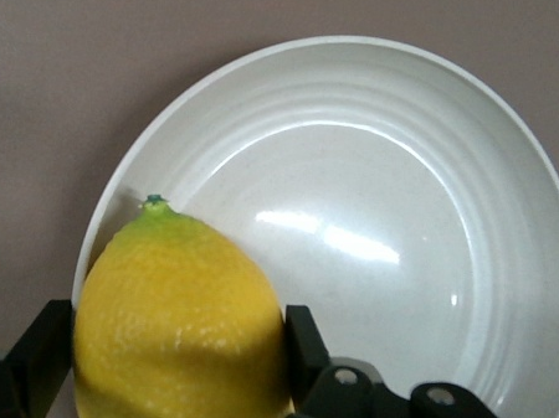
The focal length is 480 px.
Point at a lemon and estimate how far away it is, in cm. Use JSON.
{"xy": [178, 345], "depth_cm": 12.2}
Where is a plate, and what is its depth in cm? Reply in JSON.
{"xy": [396, 202], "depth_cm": 19.1}
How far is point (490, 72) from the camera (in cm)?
20.5
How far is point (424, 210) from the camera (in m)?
0.19
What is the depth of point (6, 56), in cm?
16.8
